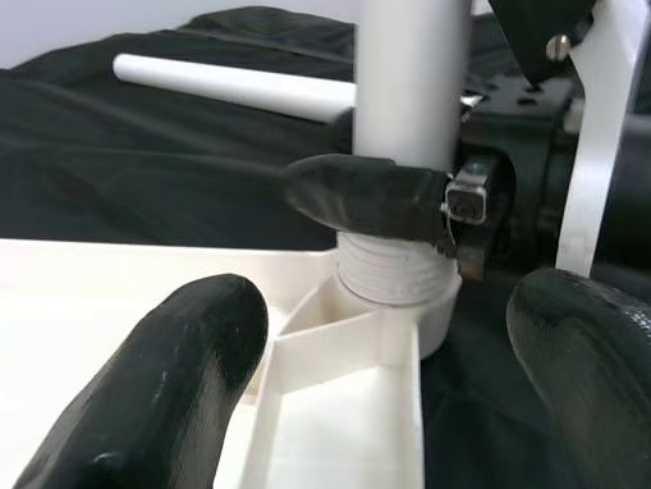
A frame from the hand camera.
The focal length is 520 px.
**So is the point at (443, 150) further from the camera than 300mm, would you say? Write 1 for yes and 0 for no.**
0

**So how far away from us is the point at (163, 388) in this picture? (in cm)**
6.2cm.

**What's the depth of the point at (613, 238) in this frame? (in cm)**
13.6cm.

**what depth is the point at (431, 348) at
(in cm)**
23.0cm.

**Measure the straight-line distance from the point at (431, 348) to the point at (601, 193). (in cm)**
11.7cm.

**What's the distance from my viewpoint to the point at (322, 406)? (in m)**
0.211m.

